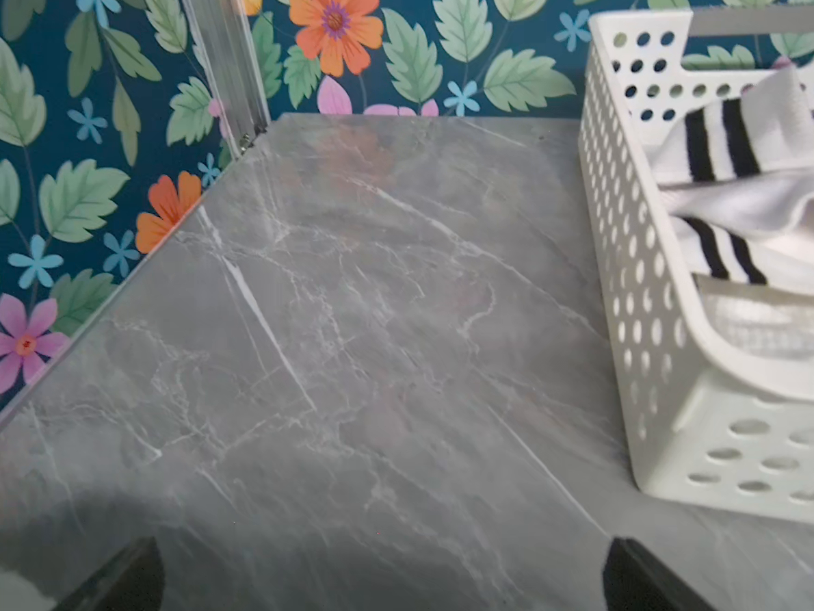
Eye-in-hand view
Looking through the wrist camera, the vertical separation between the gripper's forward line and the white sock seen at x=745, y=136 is 5.2 centimeters up.
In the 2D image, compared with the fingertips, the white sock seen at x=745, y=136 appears higher.
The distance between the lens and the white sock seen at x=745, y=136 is 24.0 centimeters.
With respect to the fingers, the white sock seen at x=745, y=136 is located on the right.
